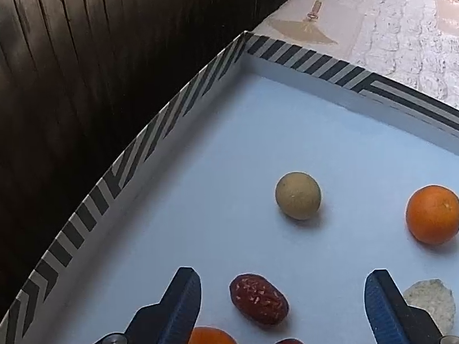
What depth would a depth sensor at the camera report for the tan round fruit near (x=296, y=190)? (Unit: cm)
17.7 cm
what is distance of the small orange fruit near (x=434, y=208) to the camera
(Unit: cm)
17.5 cm
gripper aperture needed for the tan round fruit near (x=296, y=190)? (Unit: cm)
2.5 cm
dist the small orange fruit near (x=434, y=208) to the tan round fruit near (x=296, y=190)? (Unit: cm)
7.5 cm
